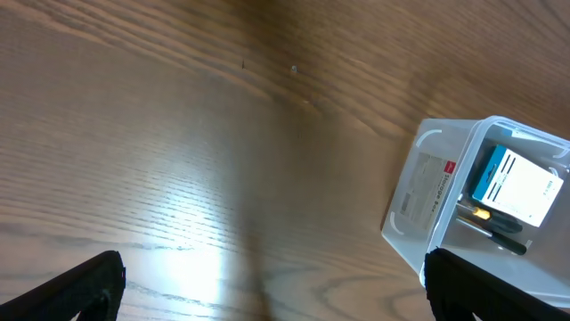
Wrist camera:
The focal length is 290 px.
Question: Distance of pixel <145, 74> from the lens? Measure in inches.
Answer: Around 10.8 in.

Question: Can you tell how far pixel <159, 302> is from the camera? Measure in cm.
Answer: Around 33.0 cm.

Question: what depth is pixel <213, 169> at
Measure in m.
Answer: Around 0.311 m.

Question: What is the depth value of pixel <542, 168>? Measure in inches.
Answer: Around 16.8 in.

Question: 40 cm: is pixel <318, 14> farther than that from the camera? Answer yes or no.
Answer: No.

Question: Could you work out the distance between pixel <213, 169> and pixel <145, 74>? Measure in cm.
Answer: Around 11.3 cm.

